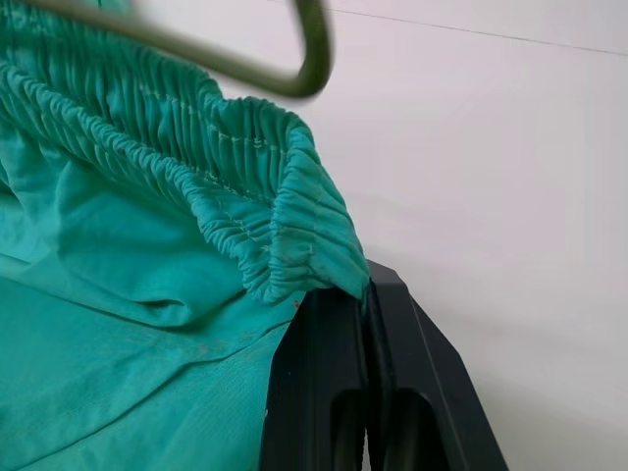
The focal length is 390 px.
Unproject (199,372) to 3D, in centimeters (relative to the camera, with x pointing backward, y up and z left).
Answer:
(-10.8, -3.8, 3.1)

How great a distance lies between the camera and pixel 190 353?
111mm

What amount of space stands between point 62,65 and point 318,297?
84mm

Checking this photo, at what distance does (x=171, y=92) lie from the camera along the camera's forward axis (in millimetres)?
85

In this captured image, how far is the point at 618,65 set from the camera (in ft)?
0.786

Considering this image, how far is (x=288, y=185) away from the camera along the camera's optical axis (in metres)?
0.073

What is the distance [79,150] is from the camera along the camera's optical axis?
0.105 meters

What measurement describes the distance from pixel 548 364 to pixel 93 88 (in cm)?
16.4

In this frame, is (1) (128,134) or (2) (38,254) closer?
(1) (128,134)

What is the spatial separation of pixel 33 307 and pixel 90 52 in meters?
0.091

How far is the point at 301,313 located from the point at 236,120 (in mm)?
42

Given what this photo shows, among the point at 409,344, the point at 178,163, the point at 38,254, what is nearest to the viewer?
the point at 409,344

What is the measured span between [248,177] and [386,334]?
4.4cm

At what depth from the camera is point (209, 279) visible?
0.372ft

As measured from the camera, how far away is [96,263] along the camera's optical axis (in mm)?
123

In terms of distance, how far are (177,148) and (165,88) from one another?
13 mm

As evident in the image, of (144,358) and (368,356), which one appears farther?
(144,358)

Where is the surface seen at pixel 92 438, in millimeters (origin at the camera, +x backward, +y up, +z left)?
(-107, -57, 61)

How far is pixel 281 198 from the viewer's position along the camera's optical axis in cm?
7.3

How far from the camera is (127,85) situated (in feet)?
0.290

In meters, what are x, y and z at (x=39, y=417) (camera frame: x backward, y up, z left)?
(-0.114, -0.054, 0.081)

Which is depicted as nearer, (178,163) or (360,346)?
(360,346)

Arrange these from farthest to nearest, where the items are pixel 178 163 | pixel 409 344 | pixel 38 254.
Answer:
pixel 38 254, pixel 178 163, pixel 409 344
